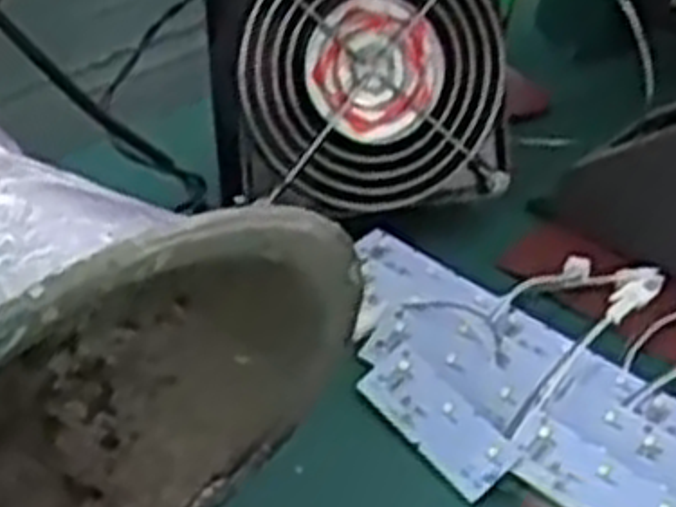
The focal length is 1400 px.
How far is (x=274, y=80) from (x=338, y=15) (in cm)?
3.9

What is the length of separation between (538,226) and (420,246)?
61mm

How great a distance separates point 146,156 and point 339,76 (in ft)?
0.30

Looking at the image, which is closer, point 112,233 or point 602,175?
point 112,233

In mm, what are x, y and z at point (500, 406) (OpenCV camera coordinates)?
(58, 55, 509)

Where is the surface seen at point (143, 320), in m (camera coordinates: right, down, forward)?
(-0.058, 0.020, 0.416)

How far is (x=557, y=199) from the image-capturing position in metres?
0.61

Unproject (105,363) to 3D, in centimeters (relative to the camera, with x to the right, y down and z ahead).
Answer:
(-7.1, 3.4, 42.3)

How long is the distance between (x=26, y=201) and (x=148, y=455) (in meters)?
0.12

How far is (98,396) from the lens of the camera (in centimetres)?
42.0

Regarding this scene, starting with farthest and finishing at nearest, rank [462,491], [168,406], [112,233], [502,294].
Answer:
[502,294], [462,491], [168,406], [112,233]

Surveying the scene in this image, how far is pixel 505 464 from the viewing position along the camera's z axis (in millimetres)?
488

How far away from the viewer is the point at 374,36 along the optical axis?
1.918 feet

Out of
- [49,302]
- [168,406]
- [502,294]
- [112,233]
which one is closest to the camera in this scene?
[49,302]

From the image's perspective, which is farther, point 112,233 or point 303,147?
point 303,147

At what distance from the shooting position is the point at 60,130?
0.52m

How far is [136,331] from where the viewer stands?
41.8 cm

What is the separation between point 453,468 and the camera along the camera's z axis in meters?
0.49

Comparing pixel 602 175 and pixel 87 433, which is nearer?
pixel 87 433

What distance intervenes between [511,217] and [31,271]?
344mm

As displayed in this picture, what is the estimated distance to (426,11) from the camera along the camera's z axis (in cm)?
58.6

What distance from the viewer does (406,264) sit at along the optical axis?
1.878ft

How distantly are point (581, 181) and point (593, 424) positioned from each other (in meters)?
0.14
